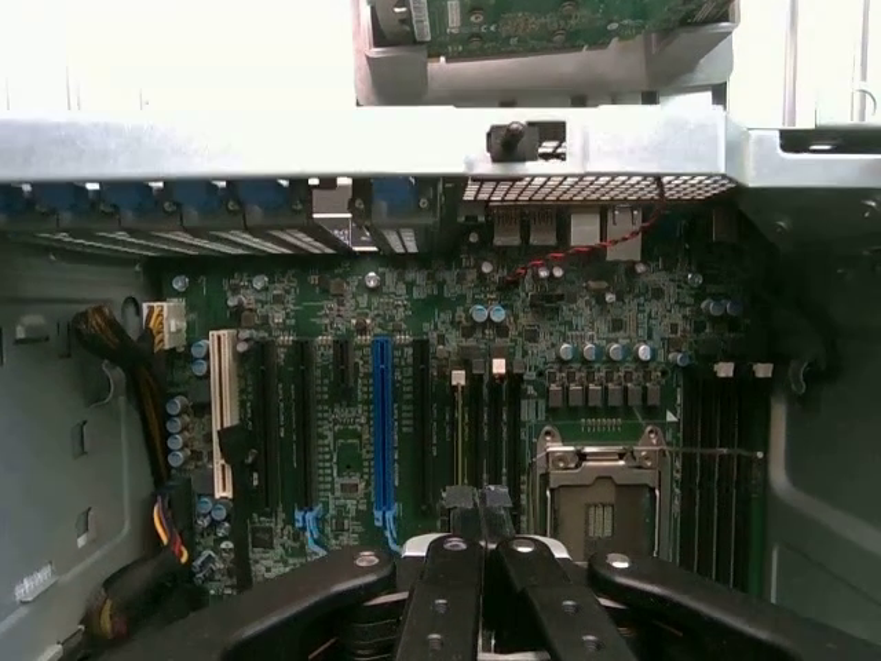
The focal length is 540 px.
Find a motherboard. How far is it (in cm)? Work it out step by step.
Position in the image: (344, 389)
Endpoints: (166, 423), (738, 395)
Span in the image = sqrt((738 - 166)^2 + (423 - 395)^2) = 573 px
Physical span ≈ 30.4 cm
Distance from the camera = focal length * physical span / span in the image = 540 * 30.4 / 573 = 28.6 cm
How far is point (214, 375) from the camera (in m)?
0.274
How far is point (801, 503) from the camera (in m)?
0.274
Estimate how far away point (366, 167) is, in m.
0.136
